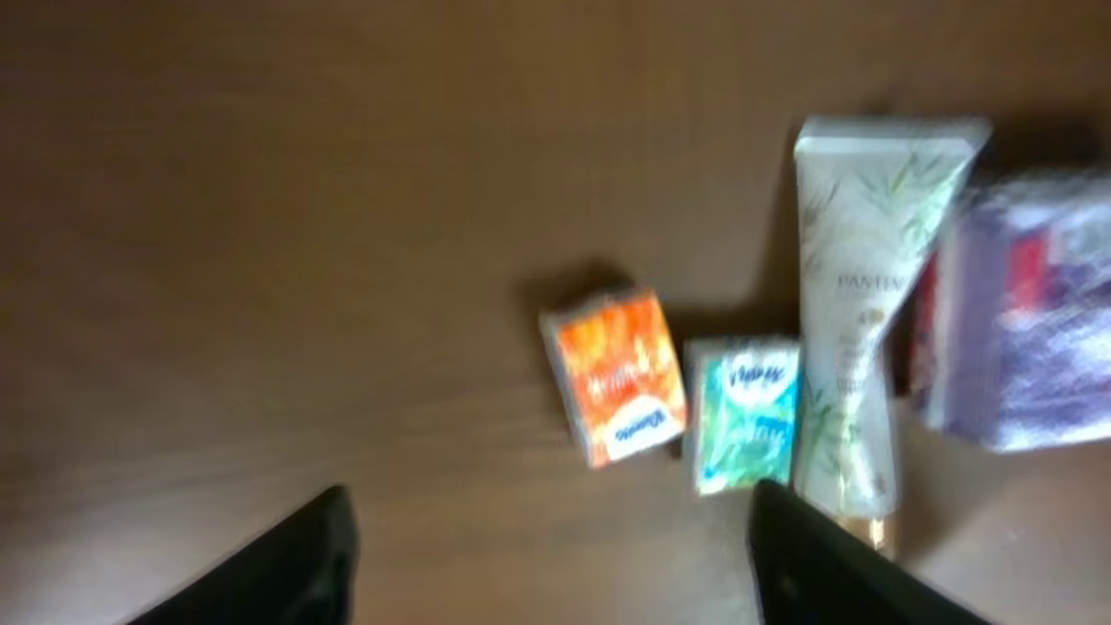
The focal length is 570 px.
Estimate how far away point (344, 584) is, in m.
0.093
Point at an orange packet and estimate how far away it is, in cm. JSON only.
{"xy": [611, 349], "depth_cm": 25.8}
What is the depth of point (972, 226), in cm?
25.5
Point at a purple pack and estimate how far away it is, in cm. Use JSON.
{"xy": [1012, 328], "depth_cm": 25.0}
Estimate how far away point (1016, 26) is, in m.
0.280
